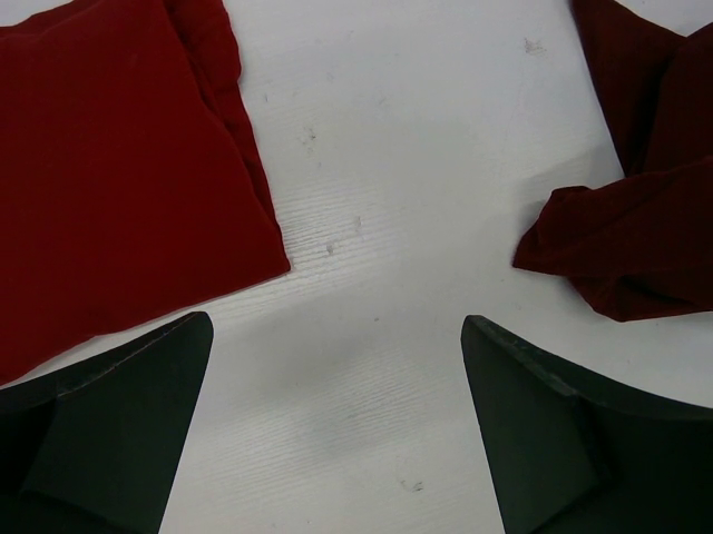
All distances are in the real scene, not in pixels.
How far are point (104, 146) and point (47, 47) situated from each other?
0.239ft

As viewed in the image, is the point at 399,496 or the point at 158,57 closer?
the point at 158,57

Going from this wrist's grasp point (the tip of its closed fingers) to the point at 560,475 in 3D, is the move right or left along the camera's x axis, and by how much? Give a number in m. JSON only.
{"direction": "right", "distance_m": 0.045}

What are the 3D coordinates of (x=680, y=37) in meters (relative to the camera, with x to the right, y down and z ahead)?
(0.268, -0.193, 0.352)

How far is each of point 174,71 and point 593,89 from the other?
1.044 ft

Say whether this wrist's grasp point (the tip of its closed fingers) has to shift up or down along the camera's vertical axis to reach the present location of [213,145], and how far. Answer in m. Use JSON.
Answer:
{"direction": "up", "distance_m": 0.099}

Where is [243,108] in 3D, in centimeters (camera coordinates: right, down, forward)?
(-7.8, -12.0, 31.3)

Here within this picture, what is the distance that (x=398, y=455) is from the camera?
32.6 cm

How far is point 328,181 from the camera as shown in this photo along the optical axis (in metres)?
0.326

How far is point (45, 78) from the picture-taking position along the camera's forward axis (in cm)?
27.4

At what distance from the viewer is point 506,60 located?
343 mm

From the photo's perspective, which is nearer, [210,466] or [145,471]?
[145,471]

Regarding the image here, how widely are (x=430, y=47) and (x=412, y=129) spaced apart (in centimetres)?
6.8

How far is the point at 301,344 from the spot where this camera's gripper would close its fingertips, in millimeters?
177

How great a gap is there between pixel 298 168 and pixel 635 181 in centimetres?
22.7

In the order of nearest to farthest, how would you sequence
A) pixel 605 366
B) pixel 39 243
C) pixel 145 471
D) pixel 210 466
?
pixel 145 471
pixel 39 243
pixel 210 466
pixel 605 366

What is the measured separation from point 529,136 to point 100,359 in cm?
33.9

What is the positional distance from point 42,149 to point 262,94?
149 mm

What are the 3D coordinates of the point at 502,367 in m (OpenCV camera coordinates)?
(0.038, 0.024, 0.110)

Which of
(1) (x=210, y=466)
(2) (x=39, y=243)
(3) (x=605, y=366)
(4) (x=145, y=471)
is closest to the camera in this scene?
(4) (x=145, y=471)

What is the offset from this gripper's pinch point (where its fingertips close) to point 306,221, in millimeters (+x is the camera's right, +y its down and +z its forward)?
(-28, -55, 174)

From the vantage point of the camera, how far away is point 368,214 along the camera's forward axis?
0.328m

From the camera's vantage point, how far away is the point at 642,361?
1.141ft

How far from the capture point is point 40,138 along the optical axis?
274mm

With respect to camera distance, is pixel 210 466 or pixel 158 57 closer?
pixel 158 57

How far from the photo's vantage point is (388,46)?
1.093ft

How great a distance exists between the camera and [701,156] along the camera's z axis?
30.8cm
